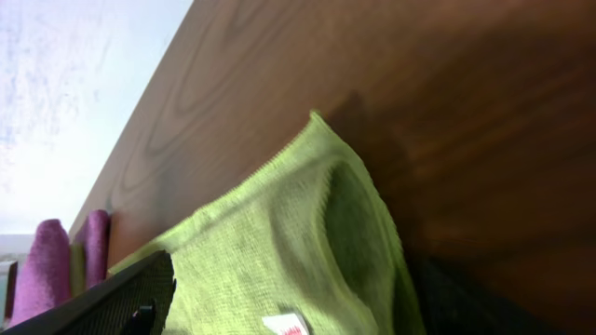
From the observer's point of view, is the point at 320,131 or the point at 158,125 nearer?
the point at 320,131

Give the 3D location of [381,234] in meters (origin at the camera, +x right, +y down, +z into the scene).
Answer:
(0.031, 0.025, 0.108)

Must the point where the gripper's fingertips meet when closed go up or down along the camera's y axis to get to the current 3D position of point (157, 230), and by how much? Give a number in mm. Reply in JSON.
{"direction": "down", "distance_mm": 28}

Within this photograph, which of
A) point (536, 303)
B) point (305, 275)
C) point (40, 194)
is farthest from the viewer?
point (40, 194)

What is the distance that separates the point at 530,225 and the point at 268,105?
0.455 feet

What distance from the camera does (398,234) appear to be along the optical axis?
10.7 cm

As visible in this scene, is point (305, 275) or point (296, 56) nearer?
point (305, 275)

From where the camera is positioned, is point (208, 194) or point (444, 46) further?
point (208, 194)

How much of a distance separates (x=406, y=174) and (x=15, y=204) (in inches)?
36.89

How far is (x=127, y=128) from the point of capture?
464 mm

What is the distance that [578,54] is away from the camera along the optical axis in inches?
3.05

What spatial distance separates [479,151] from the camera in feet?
0.300

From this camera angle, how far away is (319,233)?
121mm

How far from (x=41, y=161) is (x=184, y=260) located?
1.827 feet

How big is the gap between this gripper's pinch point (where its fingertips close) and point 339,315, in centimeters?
3.0

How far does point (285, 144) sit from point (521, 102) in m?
0.105

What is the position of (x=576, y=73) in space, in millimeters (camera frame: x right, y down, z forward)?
(73, -24, 77)

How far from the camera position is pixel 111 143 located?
0.549 m

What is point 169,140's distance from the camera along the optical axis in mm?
309

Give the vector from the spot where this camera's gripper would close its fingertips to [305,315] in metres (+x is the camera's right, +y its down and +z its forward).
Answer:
(0.005, 0.027, 0.029)

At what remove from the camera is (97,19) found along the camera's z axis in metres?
0.347

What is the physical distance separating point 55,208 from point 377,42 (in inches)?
36.58

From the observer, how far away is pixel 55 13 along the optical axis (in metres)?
0.340

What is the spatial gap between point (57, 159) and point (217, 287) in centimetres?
58.0

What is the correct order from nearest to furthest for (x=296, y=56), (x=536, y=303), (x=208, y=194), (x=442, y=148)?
(x=536, y=303) < (x=442, y=148) < (x=296, y=56) < (x=208, y=194)

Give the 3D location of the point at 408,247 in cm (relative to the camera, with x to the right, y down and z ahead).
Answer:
(3.9, 2.8, 10.4)

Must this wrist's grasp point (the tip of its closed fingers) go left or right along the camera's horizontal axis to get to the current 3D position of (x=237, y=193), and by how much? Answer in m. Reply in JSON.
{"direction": "left", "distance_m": 0.034}
